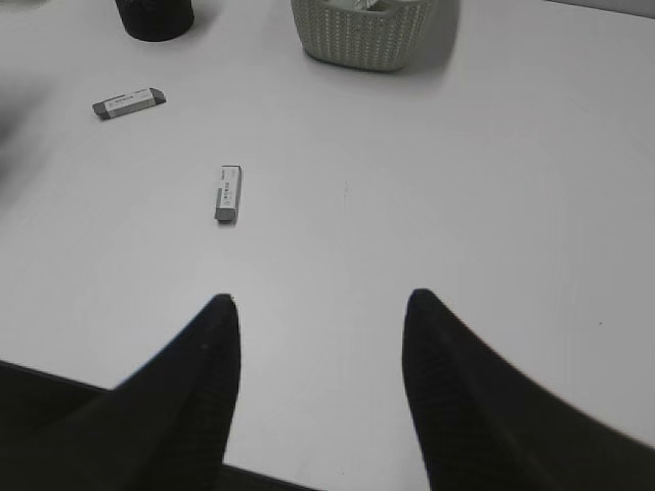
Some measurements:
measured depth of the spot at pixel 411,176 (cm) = 44.3
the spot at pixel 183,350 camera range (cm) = 9.0
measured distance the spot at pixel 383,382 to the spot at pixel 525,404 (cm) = 27.5
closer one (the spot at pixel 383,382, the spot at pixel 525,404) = spot at pixel 525,404
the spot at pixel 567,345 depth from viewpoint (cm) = 35.8
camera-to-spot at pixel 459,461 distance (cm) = 8.3
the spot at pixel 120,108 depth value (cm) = 46.6
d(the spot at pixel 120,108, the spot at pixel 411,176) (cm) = 27.4
